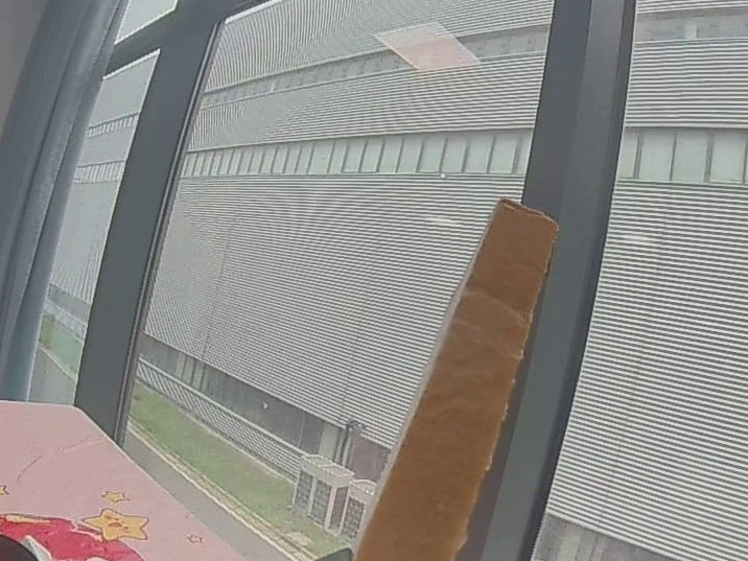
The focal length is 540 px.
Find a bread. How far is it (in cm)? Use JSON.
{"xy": [452, 431], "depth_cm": 7.1}
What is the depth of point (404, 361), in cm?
96.9
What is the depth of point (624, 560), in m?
0.64
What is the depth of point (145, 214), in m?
1.74
